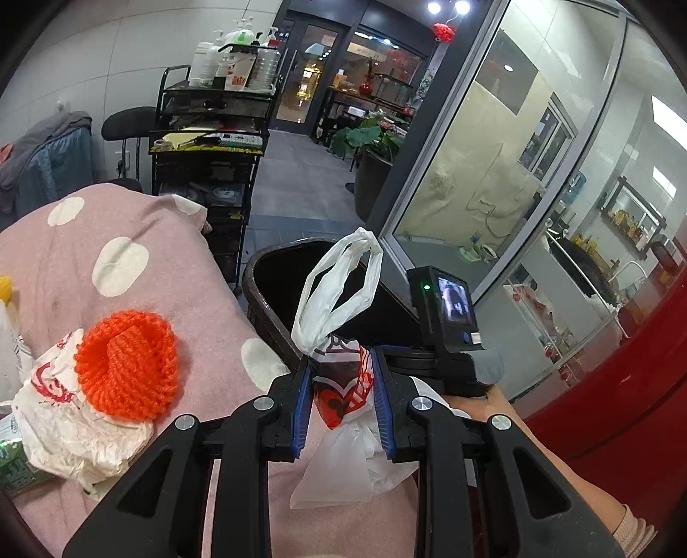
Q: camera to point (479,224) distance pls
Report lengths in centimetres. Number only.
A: 201.9
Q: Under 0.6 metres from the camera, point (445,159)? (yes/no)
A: No
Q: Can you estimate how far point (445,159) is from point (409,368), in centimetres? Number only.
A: 160.0
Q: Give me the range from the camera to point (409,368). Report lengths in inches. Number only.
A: 8.2
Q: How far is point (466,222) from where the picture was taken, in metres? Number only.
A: 1.944
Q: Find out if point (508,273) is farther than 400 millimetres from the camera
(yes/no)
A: Yes
